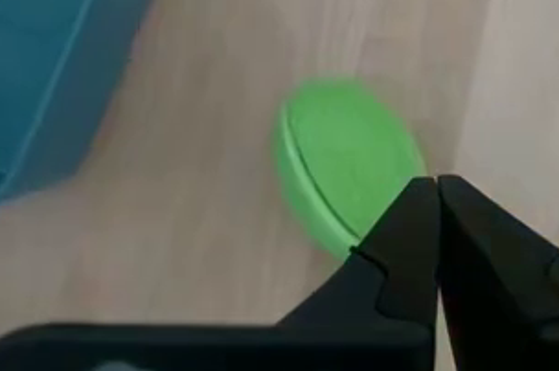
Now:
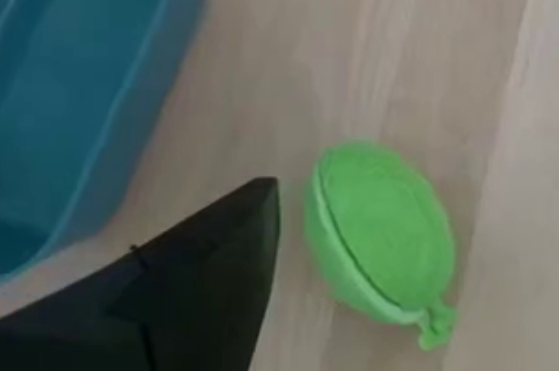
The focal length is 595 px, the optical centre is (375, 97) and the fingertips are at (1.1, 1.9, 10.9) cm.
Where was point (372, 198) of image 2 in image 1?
[342, 136]
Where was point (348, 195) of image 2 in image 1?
[317, 133]
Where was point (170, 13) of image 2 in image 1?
out of view
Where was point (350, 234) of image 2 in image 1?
[319, 172]
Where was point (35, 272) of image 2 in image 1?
[2, 214]
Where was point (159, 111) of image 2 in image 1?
[125, 54]
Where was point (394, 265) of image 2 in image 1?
[365, 204]
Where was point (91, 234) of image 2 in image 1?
[61, 179]
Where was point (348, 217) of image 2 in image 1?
[317, 155]
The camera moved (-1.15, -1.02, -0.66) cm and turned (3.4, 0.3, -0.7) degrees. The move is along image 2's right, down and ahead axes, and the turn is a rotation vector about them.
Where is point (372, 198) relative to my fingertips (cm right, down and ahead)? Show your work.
In image 1: (342, 136)
Lens distortion: small
With the camera's turn undone = (342, 136) rotated by (-3.4, -0.3, 0.7) degrees = (338, 171)
Shift in x = 338 - 372 = -34 px
Pixels from centre = 338 - 375 = -37 px
Depth = (focal length * move right - pixels from centre * move ahead) / shift = (595 * (-1.15) - (-37) * (-0.66)) / (-34) = (-684.25 - 24.42) / (-34) = -708.67 / (-34) = 20.8 cm
Right of the camera = (x - centre x) * depth / focal length = (372 - 375) * 20.8 / 595 = -0.1 cm
Down from the camera = (y - centre y) * depth / focal length = (198 - 97) * 20.8 / 595 = 3.5 cm
From the fingertips = (right, down, depth) - fingertips = (-0.1, 3.5, 20.8) - (1.1, 1.9, 10.9) = (-1.2, 1.6, 9.9) cm
Between the fingers? no
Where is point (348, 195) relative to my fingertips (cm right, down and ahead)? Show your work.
In image 1: (317, 133)
Lens distortion: small
With the camera's turn undone = (317, 133) rotated by (-3.4, -0.3, 0.7) degrees = (313, 168)
Shift in x = 313 - 348 = -35 px
Pixels from centre = 313 - 375 = -62 px
Depth = (focal length * move right - pixels from centre * move ahead) / shift = (595 * (-1.15) - (-62) * (-0.66)) / (-35) = (-684.25 - 40.92) / (-35) = -725.17 / (-35) = 20.7 cm
Right of the camera = (x - centre x) * depth / focal length = (348 - 375) * 20.7 / 595 = -0.9 cm
Down from the camera = (y - centre y) * depth / focal length = (195 - 97) * 20.7 / 595 = 3.4 cm
From the fingertips = (right, down, depth) - fingertips = (-0.9, 3.4, 20.7) - (1.1, 1.9, 10.9) = (-2.0, 1.5, 9.8) cm
Between the fingers? no
